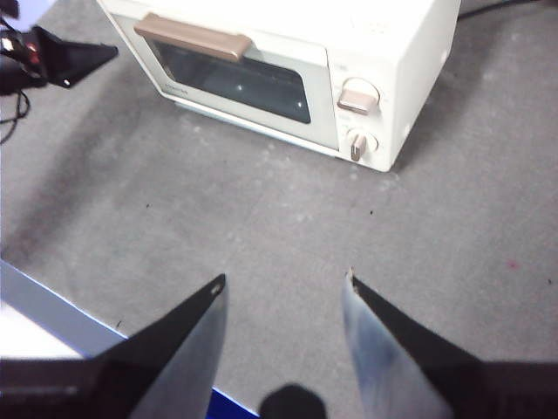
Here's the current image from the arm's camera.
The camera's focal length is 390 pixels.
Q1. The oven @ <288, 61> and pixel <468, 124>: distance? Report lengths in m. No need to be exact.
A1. They're about 0.27 metres apart.

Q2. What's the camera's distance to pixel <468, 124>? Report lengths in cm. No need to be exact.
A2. 51 centimetres, roughly.

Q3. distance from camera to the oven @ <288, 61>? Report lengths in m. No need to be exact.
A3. Looks like 0.38 metres.

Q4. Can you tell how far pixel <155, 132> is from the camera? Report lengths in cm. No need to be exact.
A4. Estimated at 61 centimetres.

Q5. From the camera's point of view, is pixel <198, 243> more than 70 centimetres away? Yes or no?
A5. No.

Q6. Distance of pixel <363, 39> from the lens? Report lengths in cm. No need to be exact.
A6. Approximately 33 centimetres.

